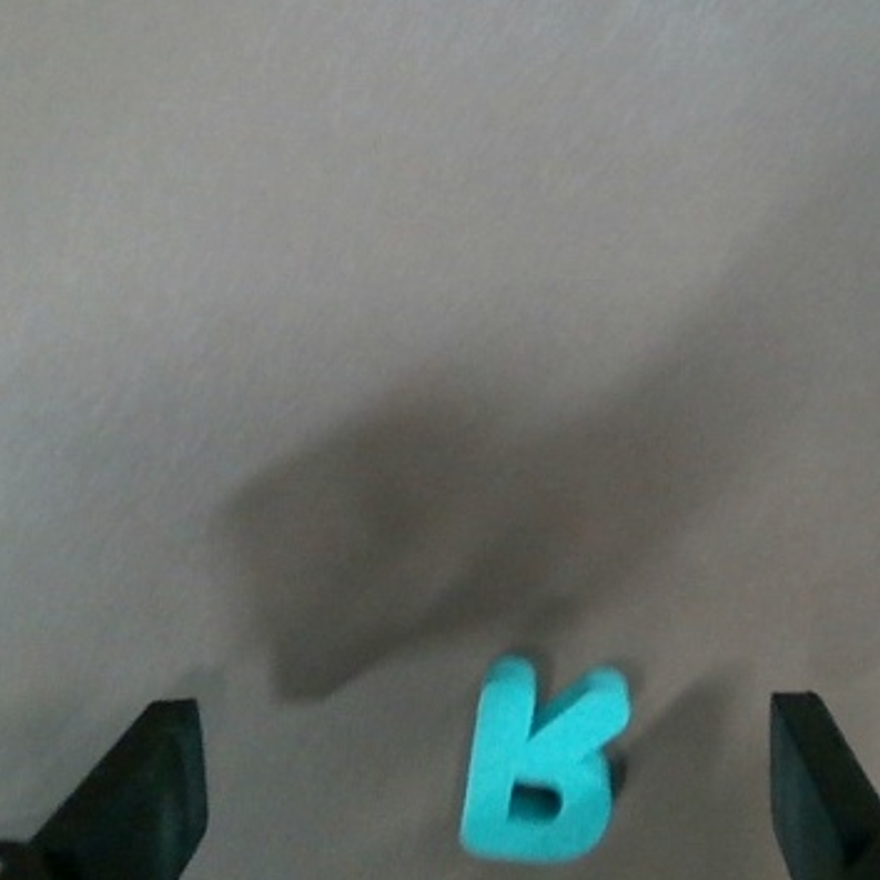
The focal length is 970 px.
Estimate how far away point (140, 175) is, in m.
0.15
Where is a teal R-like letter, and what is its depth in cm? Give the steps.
Location: (542, 761)
Edges: (530, 861), (556, 696)
Size in pixels = √((556 - 530)² + (861 - 696)²) = 167 px
Physical size ≈ 3.0 cm
Distance = focal length × physical size / size in pixels = 970 × 3.0 / 167 = 17.4 cm
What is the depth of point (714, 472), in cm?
16.1
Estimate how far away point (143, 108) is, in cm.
14.9
